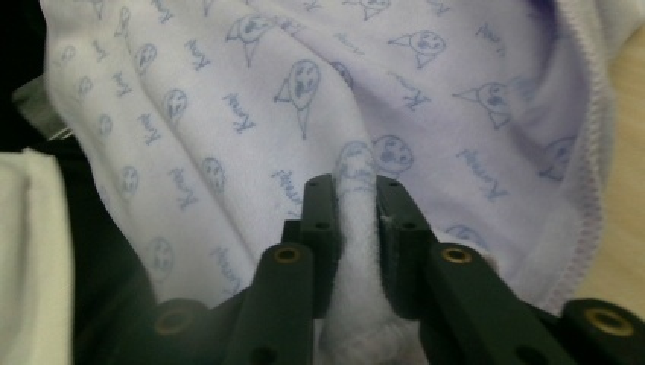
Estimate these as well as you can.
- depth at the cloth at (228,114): 17 centimetres
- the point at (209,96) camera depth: 18 centimetres
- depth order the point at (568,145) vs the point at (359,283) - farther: the point at (568,145)
